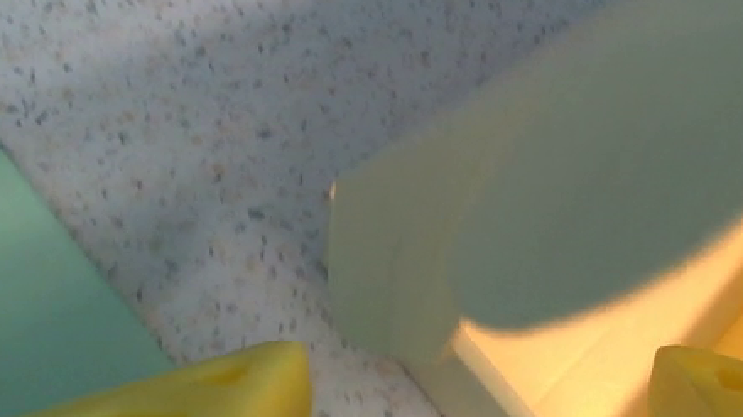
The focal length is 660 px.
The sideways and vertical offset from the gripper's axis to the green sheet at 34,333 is 4.4 inches left and 1.8 inches down.
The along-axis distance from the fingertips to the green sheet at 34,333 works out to 2.1 inches.
